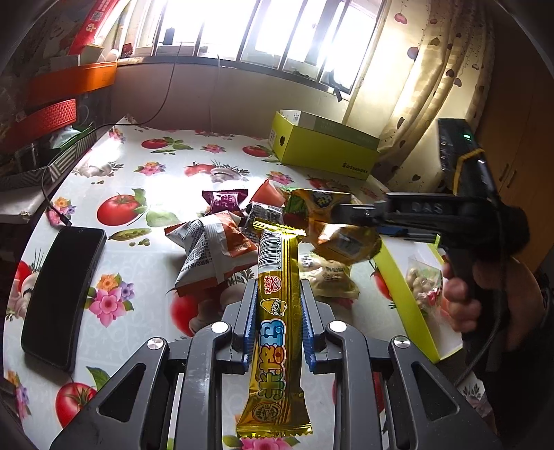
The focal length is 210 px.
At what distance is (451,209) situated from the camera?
9.9 centimetres

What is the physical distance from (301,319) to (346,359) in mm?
40

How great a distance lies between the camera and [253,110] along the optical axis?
610 millimetres

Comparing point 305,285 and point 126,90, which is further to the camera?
point 126,90

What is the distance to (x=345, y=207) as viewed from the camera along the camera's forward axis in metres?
0.19

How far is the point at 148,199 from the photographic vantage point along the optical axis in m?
0.26

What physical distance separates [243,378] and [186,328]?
6.4cm

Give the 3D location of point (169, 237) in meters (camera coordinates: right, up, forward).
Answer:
(-0.111, -0.005, 0.205)

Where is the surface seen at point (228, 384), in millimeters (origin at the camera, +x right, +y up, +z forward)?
(-37, -118, 133)

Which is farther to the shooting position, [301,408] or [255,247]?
[255,247]

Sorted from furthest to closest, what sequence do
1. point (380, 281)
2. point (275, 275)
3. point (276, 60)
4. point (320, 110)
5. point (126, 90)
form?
point (320, 110) > point (276, 60) > point (126, 90) > point (380, 281) > point (275, 275)

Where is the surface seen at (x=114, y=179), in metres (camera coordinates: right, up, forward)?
(-0.267, 0.089, 0.270)

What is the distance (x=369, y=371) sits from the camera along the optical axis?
0.05 metres

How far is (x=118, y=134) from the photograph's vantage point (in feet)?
1.13

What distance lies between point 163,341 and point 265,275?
6.2 centimetres

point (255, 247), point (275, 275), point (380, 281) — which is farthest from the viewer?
point (380, 281)

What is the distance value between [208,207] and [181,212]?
39 millimetres

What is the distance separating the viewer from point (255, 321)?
3.80 inches

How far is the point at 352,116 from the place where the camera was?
1.963 feet

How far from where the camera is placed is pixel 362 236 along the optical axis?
6.90 inches

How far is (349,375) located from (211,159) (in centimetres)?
42.5

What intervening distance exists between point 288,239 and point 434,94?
0.90 metres

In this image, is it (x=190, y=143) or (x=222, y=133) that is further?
(x=222, y=133)
